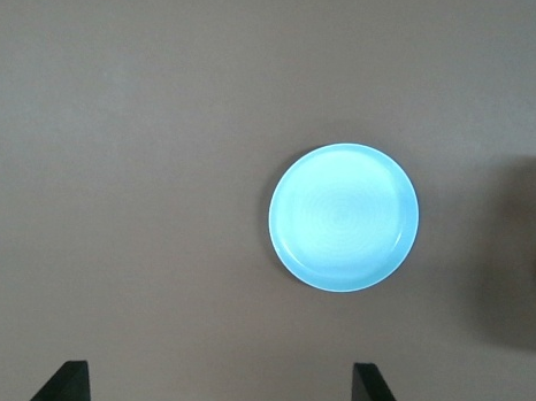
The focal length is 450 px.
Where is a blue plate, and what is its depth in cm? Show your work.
Position in the image: (343, 217)
Edges: (269, 217), (418, 217)
Size in the image = 418 - 269 = 149 px
True size ≈ 18.3 cm
Depth = focal length * true size / size in the image = 450 * 18.3 / 149 = 55.3 cm
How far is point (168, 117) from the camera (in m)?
0.546
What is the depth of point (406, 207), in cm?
55.1
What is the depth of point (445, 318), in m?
0.588
